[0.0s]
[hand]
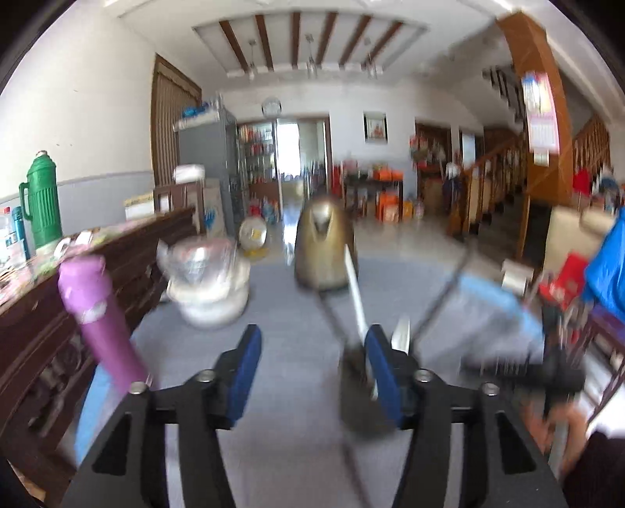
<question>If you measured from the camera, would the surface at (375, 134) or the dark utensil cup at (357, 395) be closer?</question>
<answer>The dark utensil cup at (357, 395)</answer>
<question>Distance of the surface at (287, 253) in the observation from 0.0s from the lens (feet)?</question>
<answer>8.9 feet</answer>
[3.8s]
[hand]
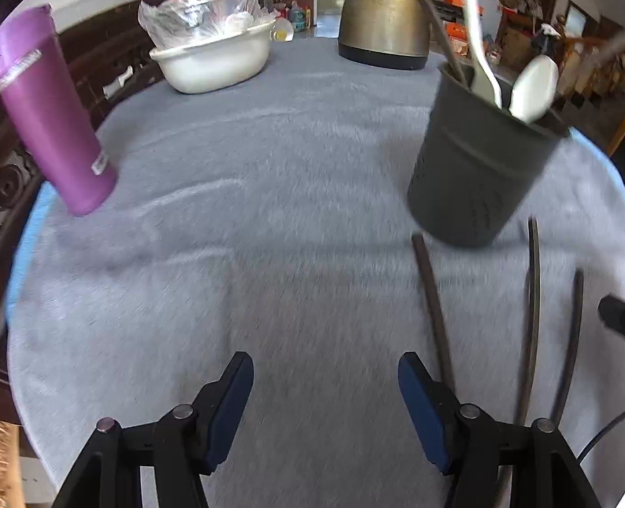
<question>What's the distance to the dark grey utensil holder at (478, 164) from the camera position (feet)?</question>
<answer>0.4 feet</answer>
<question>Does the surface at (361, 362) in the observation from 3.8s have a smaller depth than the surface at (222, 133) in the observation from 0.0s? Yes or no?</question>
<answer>Yes</answer>
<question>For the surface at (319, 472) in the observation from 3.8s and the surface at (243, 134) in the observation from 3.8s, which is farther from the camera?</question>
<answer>The surface at (243, 134) in the observation from 3.8s</answer>
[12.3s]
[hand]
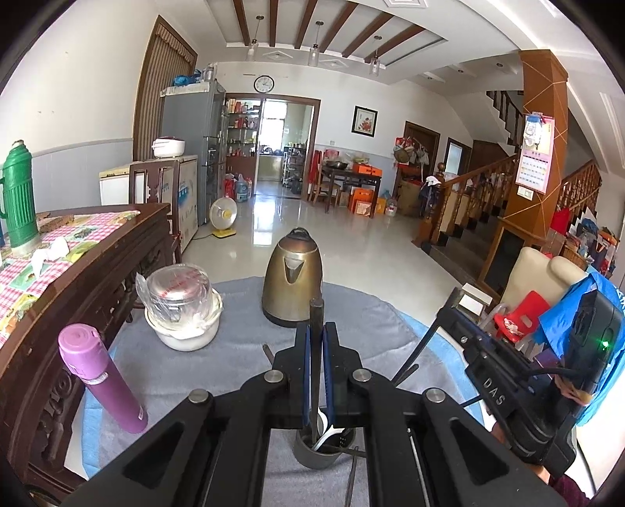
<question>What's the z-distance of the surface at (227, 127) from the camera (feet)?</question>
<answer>11.1 feet</answer>
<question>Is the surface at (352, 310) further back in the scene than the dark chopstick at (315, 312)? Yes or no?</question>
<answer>Yes</answer>
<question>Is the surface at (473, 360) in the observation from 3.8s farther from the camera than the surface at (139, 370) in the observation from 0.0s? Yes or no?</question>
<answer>No</answer>
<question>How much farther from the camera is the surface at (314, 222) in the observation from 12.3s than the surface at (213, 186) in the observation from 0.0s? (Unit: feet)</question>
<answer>4.0 feet</answer>
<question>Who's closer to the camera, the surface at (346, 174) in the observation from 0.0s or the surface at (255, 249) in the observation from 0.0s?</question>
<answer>The surface at (255, 249) in the observation from 0.0s</answer>
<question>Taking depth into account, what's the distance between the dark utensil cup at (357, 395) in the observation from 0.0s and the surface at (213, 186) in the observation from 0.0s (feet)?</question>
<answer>7.9 feet</answer>
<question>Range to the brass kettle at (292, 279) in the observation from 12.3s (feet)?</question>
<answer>1.8 feet</answer>
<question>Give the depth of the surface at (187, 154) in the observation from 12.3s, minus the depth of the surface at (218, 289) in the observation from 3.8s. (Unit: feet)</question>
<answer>6.9 feet</answer>
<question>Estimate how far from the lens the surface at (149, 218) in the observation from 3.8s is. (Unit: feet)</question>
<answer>0.6 feet</answer>
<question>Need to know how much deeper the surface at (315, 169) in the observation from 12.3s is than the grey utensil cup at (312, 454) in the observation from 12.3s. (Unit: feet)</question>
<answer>12.8 feet</answer>
